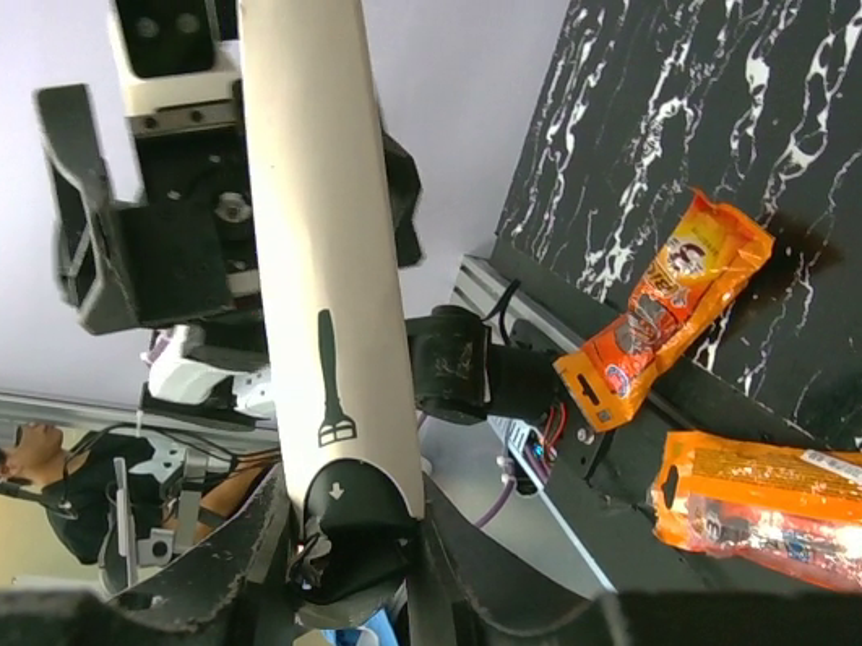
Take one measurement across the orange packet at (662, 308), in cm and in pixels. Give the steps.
Actual size ≈ 17.1 cm
Edges: (582, 409), (741, 212)
Apparent size = √((741 − 582)² + (409 − 212)²) = 253 px
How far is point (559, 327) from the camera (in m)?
0.578
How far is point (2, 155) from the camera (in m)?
0.689
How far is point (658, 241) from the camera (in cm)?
46.3
